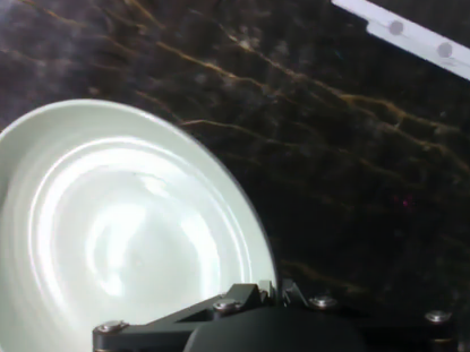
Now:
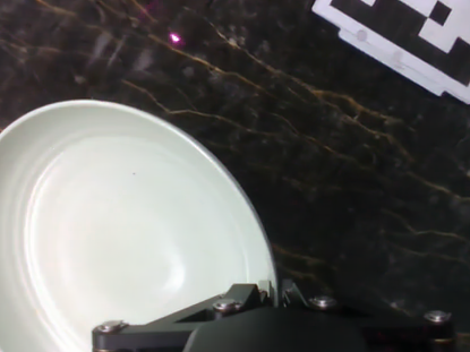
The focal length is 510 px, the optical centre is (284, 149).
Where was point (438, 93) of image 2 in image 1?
out of view
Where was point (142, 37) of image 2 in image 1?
[150, 45]
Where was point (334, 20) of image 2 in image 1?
[361, 12]
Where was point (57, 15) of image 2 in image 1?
[68, 27]
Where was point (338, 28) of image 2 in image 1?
[366, 22]
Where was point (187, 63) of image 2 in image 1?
[198, 70]
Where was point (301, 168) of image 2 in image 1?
[332, 183]
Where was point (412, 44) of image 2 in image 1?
[465, 35]
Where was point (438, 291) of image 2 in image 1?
out of view
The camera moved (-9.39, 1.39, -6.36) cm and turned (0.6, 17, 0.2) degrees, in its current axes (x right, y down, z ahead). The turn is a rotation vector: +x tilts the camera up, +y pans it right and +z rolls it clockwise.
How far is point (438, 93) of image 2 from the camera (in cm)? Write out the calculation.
Same point in image 1: out of view, so can't triangulate
Estimated depth ≈ 45.7 cm
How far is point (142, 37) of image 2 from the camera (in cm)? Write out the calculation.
Same point in image 1: (150, 45)
Lens distortion: small
Corrected for the turn = (150, 45) rotated by (-0.6, -17, -0.2) degrees = (-31, 38)
Shift in x = -31 − 142 = -173 px
Pixels from centre = -31 − 284 = -315 px
Depth = (focal length × move right − pixels from centre × move ahead) / shift = (510 × (-9.39) − (-315) × (-6.36)) / (-173) = (-4788.9 − 2003.4) / (-173) = -6792.3 / (-173) = 39.3 cm
